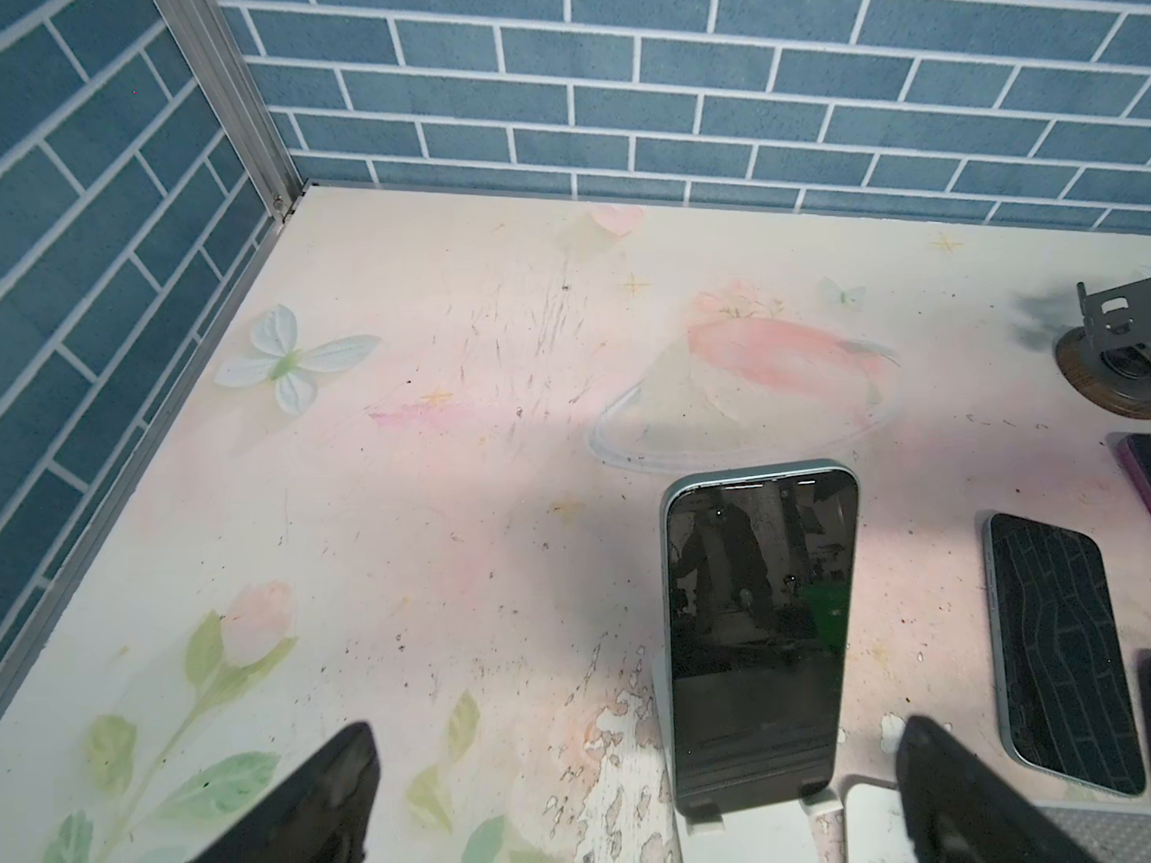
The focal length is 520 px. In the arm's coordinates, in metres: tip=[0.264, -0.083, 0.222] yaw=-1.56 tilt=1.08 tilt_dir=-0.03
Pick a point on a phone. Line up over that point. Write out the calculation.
Phone: pixel (759, 528)
Going straight down, the gripper lands at: (595, 803)
Gap right in the picture ≈ 0.051 m
Gap up in the picture ≈ 0.068 m
Picture right, in the arm's axes = (cos(yaw), sin(yaw)) = (cos(-1.56), sin(-1.56)) = (0.011, -1.000)
Picture up, in the arm's axes = (-sin(yaw), cos(yaw)) = (1.000, 0.011)
Move = gap right × picture right + gap up × picture up = 0.051 × (0.011, -1.000) + 0.068 × (1.000, 0.011) = (0.069, -0.050) m
New position = tip + move = (0.264, -0.083) + (0.069, -0.050) = (0.333, -0.133) m
Length of the move = √(0.069² + (-0.050)²) = 0.085 m
Lined up to begin with (within 0.02 m)? 0.085 ≥ 0.02, so no
